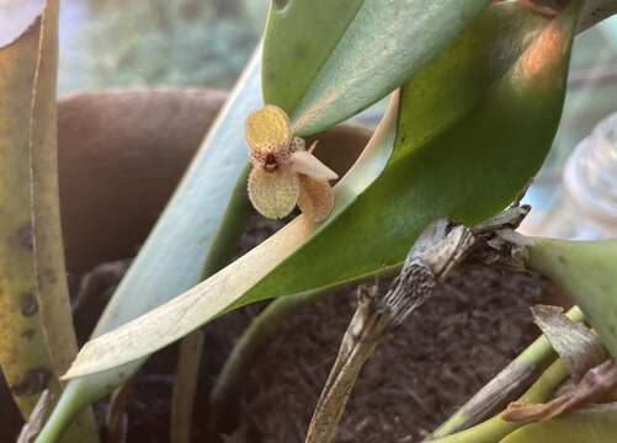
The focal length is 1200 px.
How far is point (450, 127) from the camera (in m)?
0.15
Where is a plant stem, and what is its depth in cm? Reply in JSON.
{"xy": [504, 384], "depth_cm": 16.0}
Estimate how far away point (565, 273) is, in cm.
13.7
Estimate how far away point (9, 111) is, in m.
0.18
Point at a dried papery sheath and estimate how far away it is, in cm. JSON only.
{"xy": [570, 340], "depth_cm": 14.0}
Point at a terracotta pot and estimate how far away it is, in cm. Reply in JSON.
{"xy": [139, 163], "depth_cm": 24.1}
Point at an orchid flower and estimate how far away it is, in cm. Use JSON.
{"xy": [285, 169], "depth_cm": 14.0}
